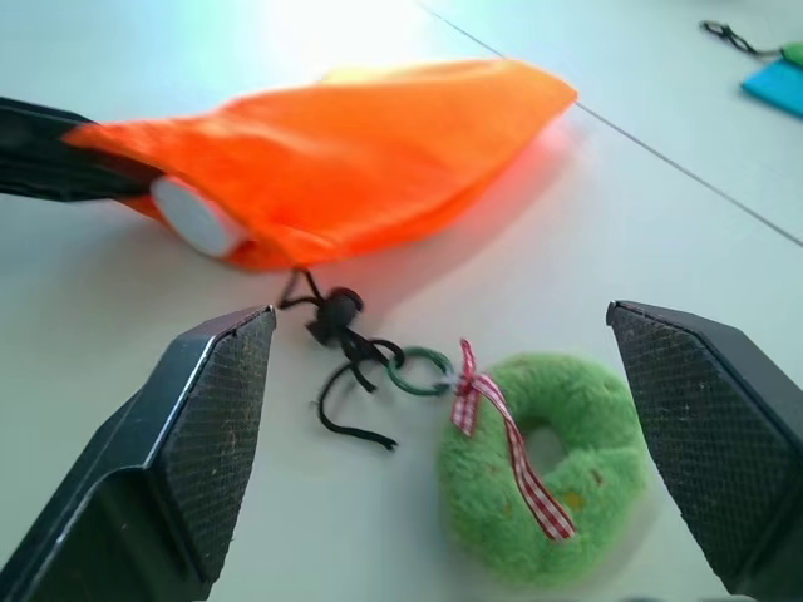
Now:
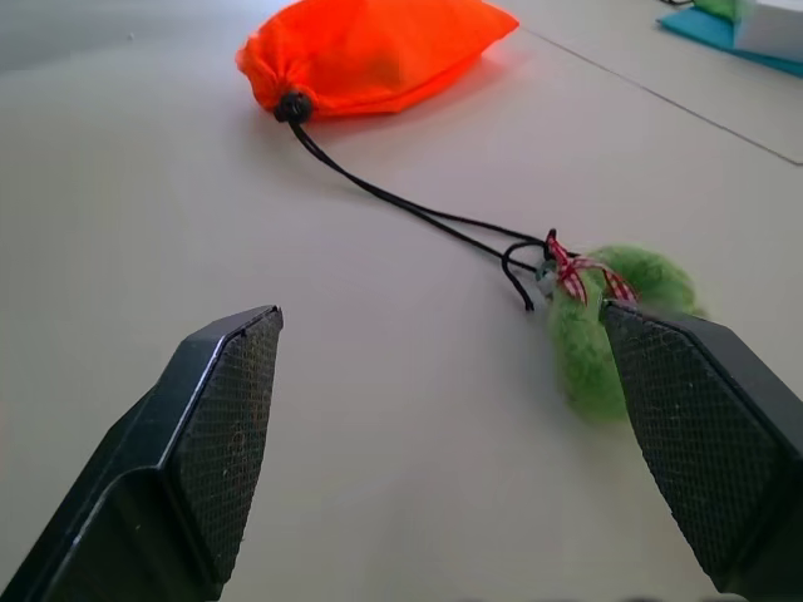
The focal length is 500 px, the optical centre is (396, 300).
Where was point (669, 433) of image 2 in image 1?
on the gripper
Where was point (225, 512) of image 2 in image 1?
on the gripper
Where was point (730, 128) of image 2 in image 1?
out of view
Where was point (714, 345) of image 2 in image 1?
on the gripper
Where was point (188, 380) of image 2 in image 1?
on the gripper
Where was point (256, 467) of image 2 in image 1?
on the gripper
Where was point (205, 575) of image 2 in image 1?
on the gripper
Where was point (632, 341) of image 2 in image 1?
on the gripper
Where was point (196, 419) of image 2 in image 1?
on the gripper
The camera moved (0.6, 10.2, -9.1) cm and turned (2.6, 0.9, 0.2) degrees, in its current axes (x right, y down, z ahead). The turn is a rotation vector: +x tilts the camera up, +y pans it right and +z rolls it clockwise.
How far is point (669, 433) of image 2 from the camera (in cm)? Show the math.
Same point in image 1: it moves with the camera, so can't triangulate
Depth ≈ 7.8 cm
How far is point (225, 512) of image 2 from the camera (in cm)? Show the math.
Same point in image 1: it moves with the camera, so can't triangulate
Depth ≈ 6.9 cm
